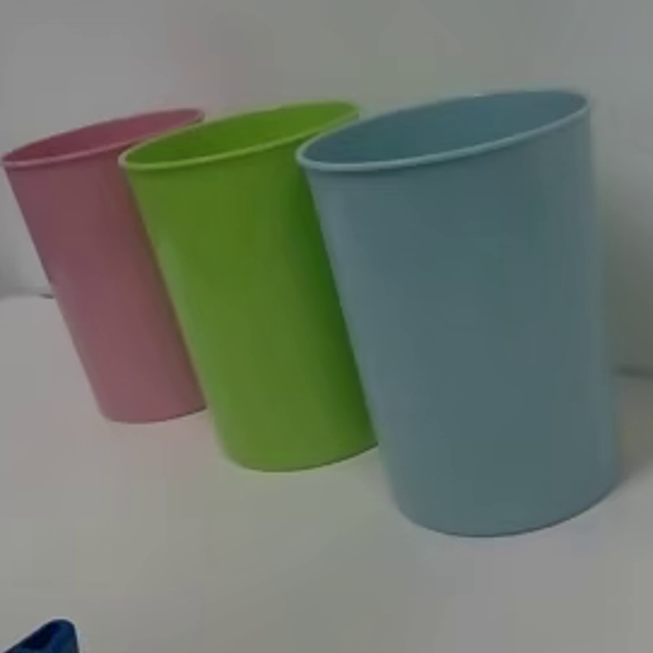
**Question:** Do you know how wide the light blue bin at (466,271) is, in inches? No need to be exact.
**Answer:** I'd say 5 inches.

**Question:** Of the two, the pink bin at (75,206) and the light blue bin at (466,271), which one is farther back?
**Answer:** The pink bin is further away.

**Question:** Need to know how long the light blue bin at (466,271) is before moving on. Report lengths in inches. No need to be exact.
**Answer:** It comes to about 10 inches.

